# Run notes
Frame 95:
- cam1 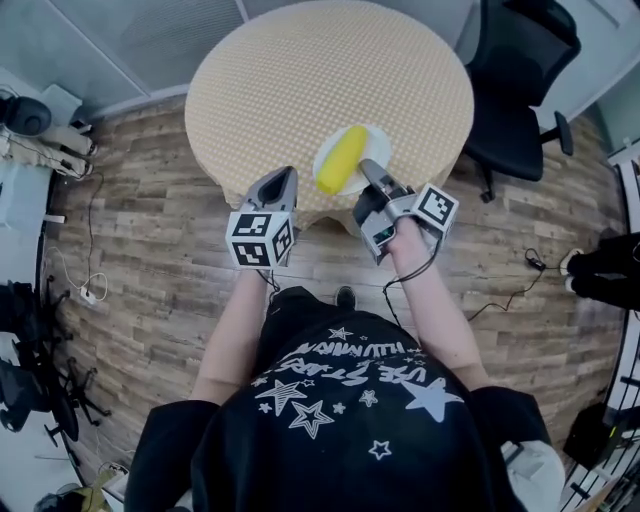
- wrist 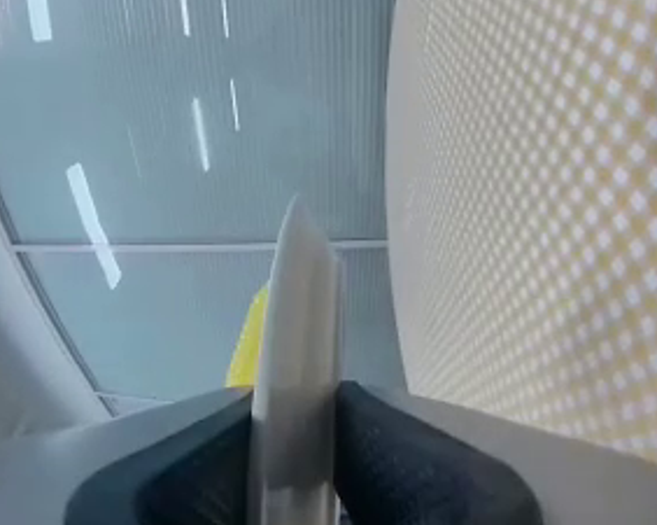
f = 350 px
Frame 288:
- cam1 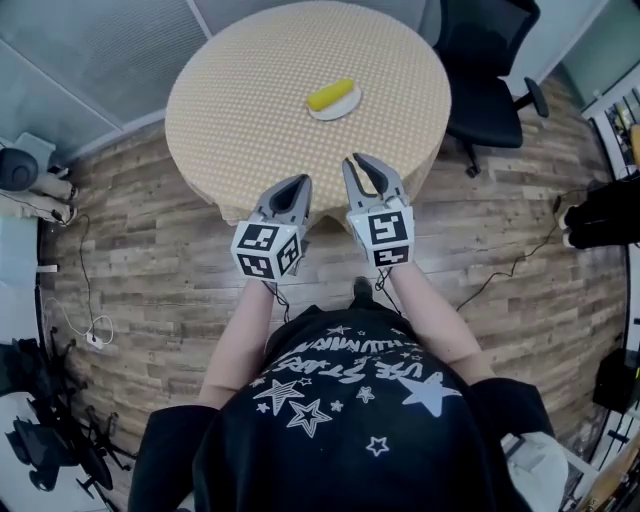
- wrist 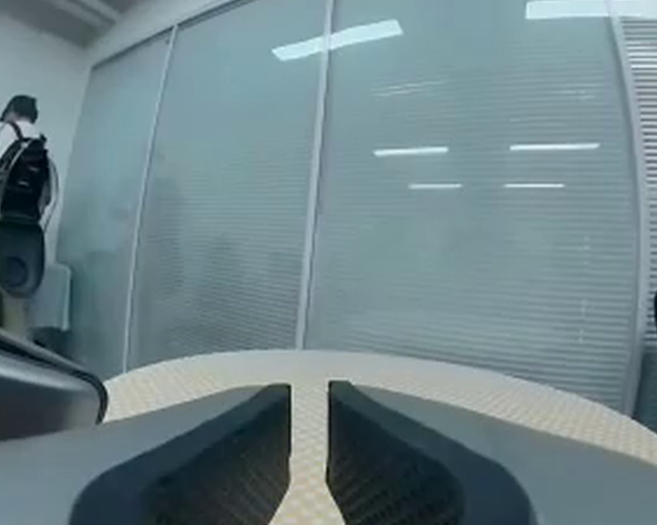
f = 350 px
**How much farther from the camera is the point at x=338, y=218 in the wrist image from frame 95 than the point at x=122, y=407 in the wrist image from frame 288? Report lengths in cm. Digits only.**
72.2

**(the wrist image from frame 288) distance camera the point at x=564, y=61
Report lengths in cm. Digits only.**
90.5

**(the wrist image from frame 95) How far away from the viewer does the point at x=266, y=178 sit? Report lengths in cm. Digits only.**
112.7

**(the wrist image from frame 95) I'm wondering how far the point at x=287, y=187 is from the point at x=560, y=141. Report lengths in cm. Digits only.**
98.0

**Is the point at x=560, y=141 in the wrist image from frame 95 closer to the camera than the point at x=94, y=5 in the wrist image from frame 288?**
yep

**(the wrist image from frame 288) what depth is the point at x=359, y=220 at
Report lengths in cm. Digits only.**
120.3

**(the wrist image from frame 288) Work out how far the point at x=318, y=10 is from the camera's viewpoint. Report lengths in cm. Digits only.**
129.6

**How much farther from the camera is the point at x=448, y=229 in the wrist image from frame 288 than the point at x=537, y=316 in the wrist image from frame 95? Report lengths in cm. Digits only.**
78.4

